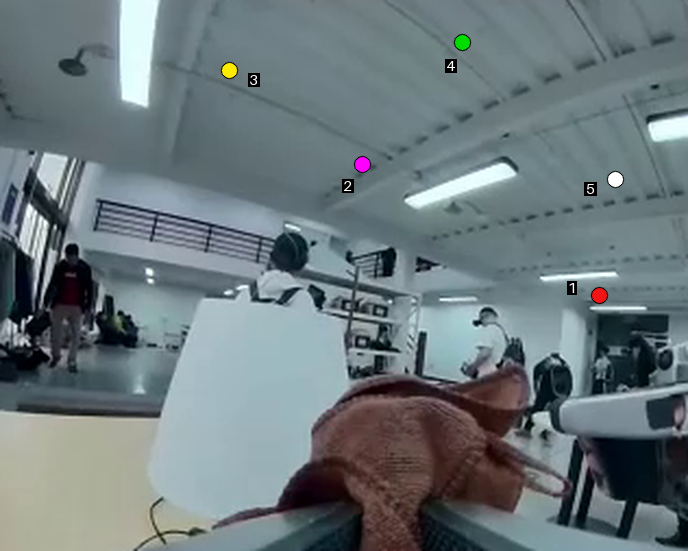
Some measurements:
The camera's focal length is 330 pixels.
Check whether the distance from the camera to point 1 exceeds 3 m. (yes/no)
yes
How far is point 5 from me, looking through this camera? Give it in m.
approximately 2.54 m
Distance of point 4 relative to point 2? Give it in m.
approximately 1.76 m
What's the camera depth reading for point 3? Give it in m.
approximately 2.32 m
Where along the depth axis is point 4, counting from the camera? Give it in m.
approximately 1.78 m
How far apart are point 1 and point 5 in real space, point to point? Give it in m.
approximately 2.60 m
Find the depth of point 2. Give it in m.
approximately 3.45 m
